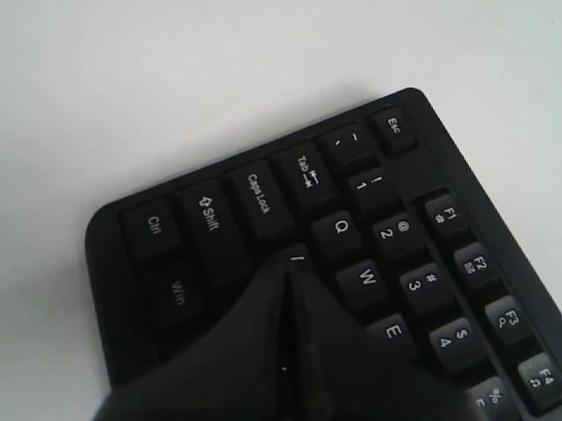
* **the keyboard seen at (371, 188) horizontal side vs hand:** Right.
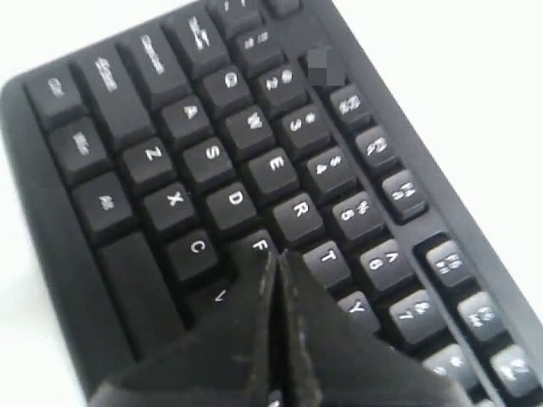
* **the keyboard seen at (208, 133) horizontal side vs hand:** Left.
